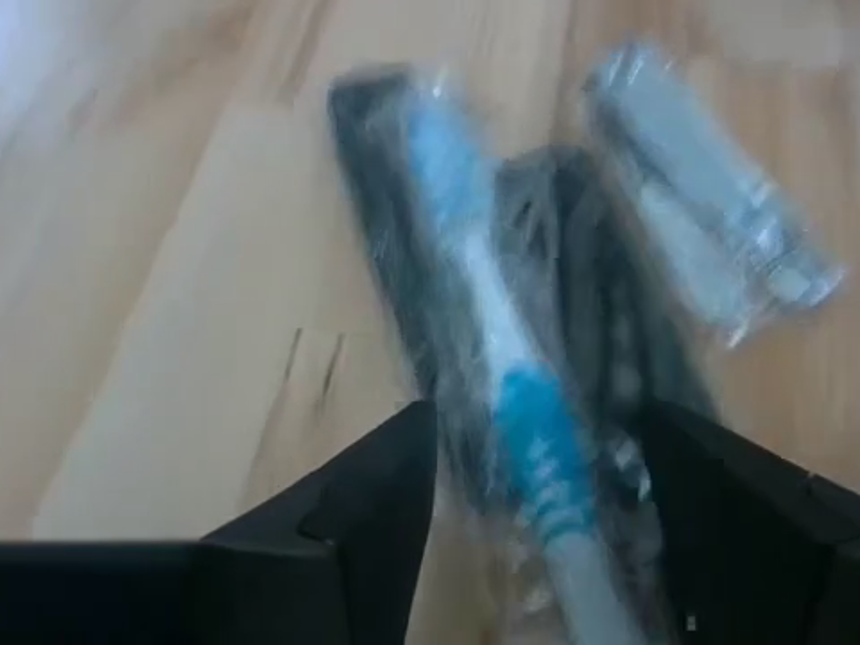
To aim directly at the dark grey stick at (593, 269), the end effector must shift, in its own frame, up.
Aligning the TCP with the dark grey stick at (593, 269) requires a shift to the right.
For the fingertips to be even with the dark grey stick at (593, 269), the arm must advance 2.6 centimetres.
